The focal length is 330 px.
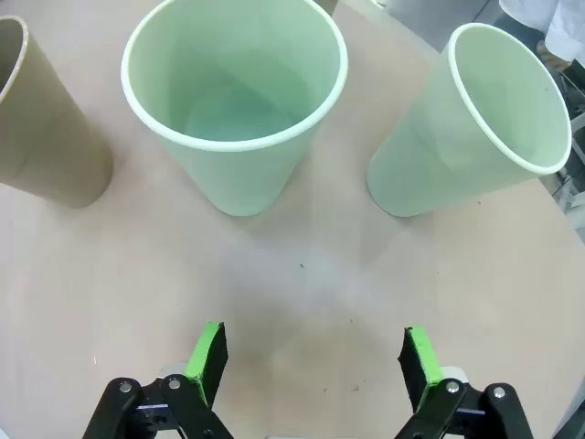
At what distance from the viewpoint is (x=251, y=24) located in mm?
137

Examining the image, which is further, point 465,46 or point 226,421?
point 226,421

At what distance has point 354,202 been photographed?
10.70 inches

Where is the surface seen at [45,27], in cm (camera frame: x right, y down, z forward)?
(-30.6, -25.1, 26.2)

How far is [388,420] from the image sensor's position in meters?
0.246

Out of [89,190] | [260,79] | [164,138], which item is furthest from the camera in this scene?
[89,190]

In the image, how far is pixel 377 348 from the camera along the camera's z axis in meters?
0.255

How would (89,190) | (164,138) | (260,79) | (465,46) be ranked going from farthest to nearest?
(89,190) → (260,79) → (465,46) → (164,138)

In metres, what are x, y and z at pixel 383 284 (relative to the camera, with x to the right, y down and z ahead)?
(0.075, 0.045, 0.264)

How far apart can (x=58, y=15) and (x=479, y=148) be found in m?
0.464

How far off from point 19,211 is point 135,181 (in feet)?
0.426

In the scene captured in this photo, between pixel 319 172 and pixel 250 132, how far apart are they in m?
0.066

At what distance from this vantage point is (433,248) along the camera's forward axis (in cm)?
27.5

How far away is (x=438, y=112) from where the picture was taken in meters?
0.141

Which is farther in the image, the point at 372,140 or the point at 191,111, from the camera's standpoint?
the point at 372,140

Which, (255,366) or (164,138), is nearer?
(164,138)

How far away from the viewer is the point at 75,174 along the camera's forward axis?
0.627 ft

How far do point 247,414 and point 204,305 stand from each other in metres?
0.097

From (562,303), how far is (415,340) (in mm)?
326

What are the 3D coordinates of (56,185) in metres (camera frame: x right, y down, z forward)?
(-0.160, -0.031, 0.180)

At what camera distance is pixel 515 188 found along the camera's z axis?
29.9cm

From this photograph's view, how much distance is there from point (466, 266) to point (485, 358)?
9.6 centimetres

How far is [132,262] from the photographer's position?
0.795 ft
